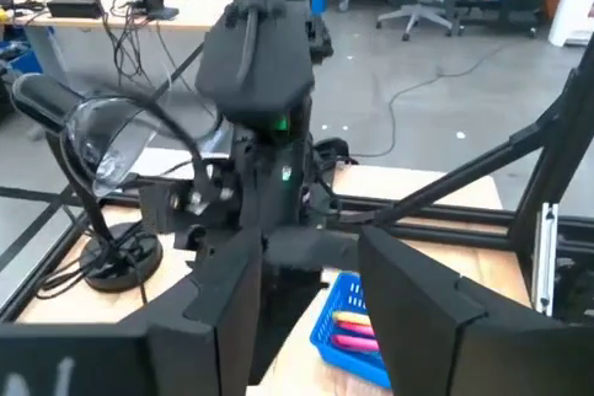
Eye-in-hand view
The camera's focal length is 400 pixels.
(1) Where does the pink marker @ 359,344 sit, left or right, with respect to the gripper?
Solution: Right
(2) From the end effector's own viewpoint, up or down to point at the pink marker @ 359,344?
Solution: Down
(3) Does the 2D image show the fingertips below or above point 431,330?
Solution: Above
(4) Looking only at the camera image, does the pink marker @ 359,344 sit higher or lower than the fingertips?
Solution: Lower
